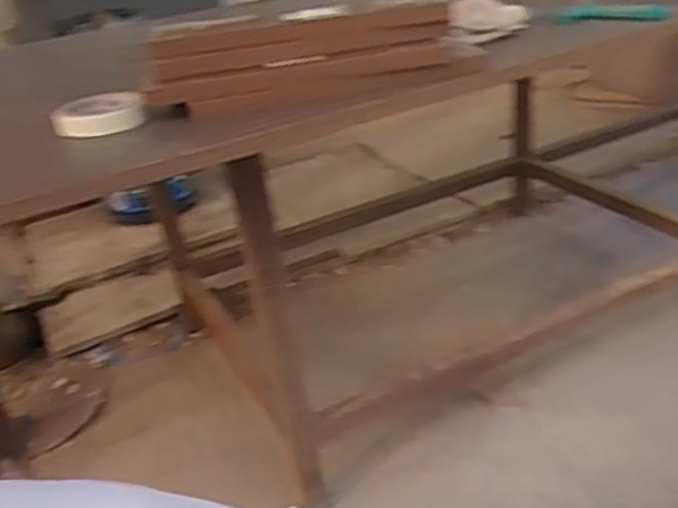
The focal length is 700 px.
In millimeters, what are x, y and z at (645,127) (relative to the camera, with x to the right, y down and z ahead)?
(880, -361, 1992)

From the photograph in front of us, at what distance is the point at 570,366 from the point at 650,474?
29.4cm

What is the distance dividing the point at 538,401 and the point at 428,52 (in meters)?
0.733

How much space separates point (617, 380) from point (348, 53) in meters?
0.849

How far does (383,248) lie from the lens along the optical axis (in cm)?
174.0

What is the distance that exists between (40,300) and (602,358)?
1.253m

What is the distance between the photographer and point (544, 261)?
5.306 ft

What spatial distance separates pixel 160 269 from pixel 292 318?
1.350ft

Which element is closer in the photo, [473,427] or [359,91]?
[359,91]

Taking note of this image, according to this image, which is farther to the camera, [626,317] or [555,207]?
[555,207]

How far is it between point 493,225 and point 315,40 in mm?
1175

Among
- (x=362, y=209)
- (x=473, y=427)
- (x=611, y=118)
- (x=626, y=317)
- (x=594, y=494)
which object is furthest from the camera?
(x=611, y=118)

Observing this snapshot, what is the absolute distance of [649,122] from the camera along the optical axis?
202.2cm

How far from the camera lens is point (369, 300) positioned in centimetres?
157.9

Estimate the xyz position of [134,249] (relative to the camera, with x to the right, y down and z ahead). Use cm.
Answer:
(-53.3, -1.0, 185.1)

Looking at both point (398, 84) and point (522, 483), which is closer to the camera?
point (398, 84)

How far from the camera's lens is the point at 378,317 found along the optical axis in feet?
5.062

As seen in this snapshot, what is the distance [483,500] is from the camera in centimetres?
107.0

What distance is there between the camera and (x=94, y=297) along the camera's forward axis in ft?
5.570

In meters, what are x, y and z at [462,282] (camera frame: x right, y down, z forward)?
(0.288, 0.066, 1.611)

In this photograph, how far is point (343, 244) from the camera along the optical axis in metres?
1.704

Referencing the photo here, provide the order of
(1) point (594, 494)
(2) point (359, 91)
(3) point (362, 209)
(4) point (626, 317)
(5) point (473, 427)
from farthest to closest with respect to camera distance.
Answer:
(3) point (362, 209) > (4) point (626, 317) > (5) point (473, 427) > (1) point (594, 494) > (2) point (359, 91)

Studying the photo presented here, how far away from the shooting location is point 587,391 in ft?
4.139
